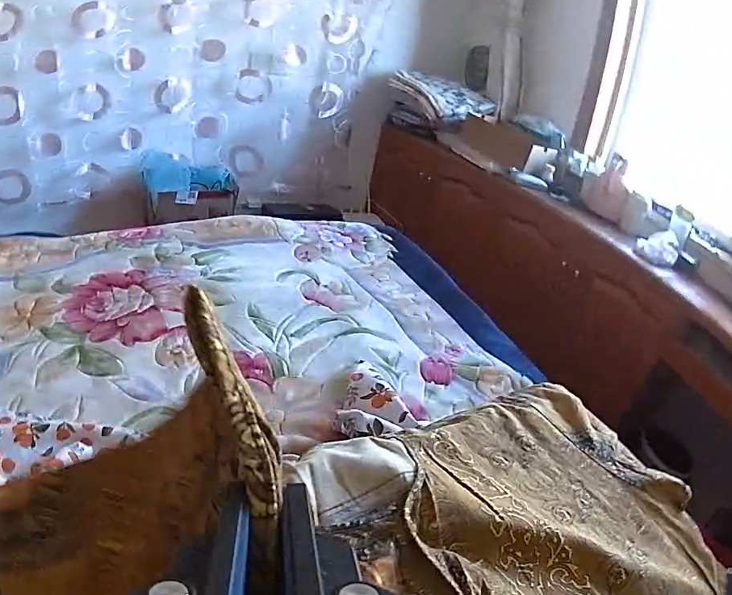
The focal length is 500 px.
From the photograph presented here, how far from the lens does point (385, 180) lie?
6.669ft

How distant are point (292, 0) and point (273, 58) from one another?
236mm

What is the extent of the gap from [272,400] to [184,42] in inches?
52.80

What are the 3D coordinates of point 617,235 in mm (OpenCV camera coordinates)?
(758, -209, 1359)

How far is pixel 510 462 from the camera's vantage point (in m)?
0.357

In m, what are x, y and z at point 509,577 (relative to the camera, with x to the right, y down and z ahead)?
(0.094, 0.161, 0.258)

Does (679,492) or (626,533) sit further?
(679,492)

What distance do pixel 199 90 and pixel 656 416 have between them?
5.663 ft

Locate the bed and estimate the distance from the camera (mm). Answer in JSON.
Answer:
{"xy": [89, 319], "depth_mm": 759}

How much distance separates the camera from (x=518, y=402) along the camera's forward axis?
1.430ft

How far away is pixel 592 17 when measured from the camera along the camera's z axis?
4.988ft

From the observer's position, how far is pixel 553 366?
4.712 ft

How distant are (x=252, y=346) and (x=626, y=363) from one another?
1.014 meters

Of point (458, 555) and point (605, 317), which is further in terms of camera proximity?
point (605, 317)

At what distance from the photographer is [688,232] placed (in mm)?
1324

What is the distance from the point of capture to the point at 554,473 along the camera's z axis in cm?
35.6

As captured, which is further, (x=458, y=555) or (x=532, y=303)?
(x=532, y=303)

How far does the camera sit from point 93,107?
4.548ft
